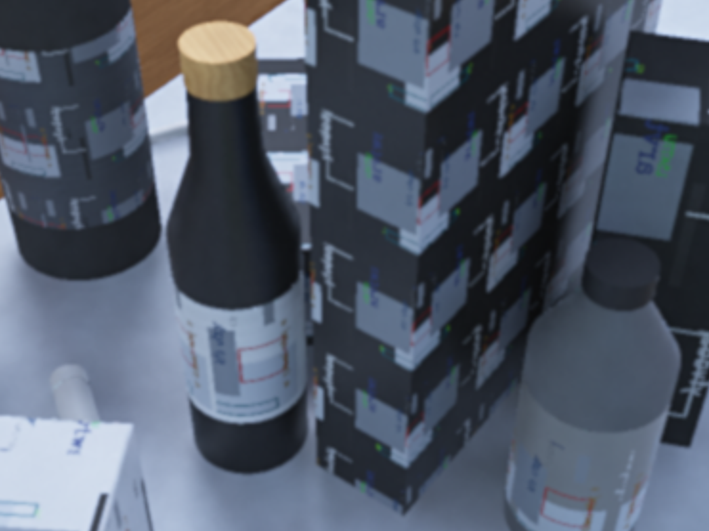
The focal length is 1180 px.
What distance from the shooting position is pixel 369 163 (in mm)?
448

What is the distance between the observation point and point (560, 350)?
48.2cm

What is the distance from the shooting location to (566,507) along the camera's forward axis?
0.523m

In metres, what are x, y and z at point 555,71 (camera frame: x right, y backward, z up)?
(0.085, -0.499, 0.082)

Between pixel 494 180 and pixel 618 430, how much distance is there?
4.60 inches

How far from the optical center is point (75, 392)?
610 mm

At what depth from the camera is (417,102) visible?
41.5 centimetres

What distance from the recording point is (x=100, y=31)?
60.7cm

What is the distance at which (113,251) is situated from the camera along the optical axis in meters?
0.693

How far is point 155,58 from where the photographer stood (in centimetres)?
135.3

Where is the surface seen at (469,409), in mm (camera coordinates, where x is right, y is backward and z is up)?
(58, -588, -73)

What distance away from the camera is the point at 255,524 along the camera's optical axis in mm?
571

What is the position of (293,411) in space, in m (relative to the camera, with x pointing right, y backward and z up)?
(-0.030, -0.579, -0.072)
